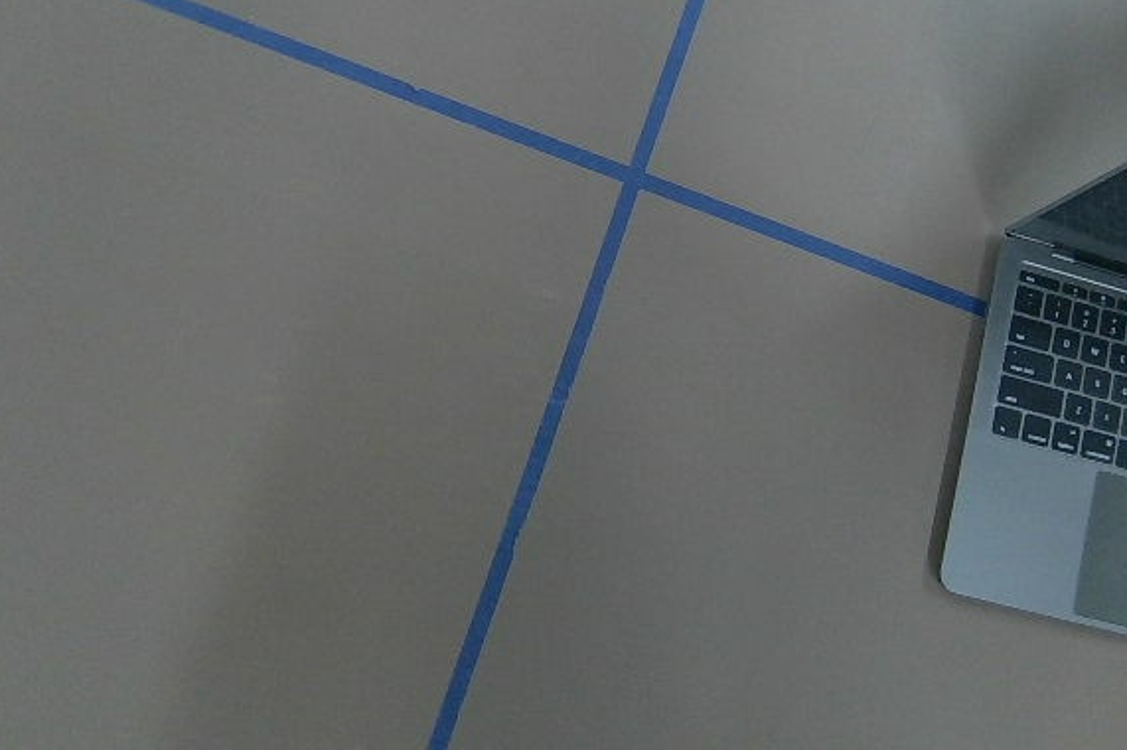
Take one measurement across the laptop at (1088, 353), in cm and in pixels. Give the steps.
Real span ≈ 25.6 cm
Endpoints: (1088, 186), (1088, 624)
Span in the image = 624 - 186 = 438 px
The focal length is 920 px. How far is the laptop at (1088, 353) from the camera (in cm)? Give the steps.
Distance from the camera = focal length × real span / span in the image = 920 × 25.6 / 438 = 53.8 cm
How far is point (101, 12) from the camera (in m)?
0.496
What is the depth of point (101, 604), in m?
0.461
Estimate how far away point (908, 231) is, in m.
0.551
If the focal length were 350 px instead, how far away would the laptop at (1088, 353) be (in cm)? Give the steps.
Distance from the camera = focal length × real span / span in the image = 350 × 25.6 / 438 = 20.5 cm
